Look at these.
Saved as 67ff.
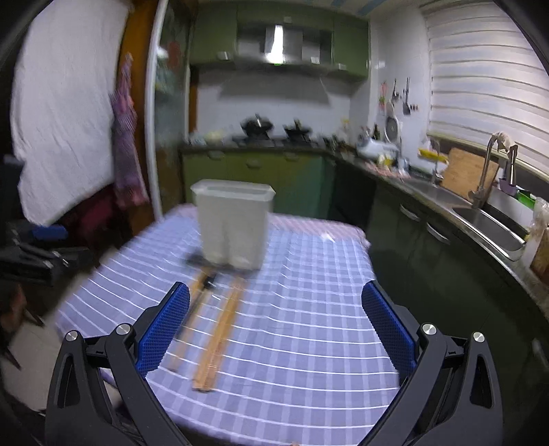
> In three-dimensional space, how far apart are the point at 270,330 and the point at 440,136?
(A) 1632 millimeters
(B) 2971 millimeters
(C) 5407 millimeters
(A) 1632 millimeters
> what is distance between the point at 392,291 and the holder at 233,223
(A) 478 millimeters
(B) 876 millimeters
(B) 876 millimeters
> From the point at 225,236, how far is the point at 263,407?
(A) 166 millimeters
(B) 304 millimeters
(B) 304 millimeters
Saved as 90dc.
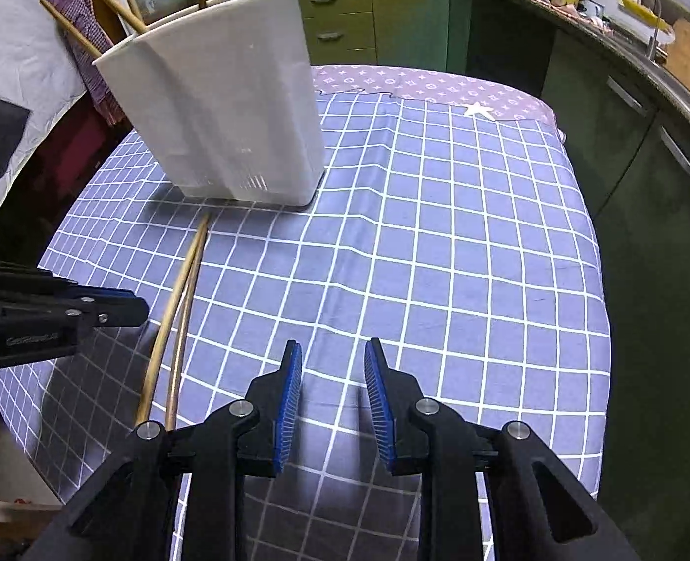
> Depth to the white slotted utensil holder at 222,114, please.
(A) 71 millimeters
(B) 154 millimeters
(B) 154 millimeters
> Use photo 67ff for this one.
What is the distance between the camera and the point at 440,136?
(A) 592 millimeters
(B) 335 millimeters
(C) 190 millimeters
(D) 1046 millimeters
(D) 1046 millimeters
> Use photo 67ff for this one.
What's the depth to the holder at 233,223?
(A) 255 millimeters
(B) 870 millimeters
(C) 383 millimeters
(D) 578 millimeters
(C) 383 millimeters
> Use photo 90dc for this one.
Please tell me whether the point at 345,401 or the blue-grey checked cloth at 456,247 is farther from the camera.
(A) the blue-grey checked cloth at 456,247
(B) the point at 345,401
(A) the blue-grey checked cloth at 456,247
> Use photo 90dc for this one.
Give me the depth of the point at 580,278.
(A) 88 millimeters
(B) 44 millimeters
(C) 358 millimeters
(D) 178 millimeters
(D) 178 millimeters
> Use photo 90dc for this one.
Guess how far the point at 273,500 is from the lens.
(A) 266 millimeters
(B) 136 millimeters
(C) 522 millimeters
(B) 136 millimeters
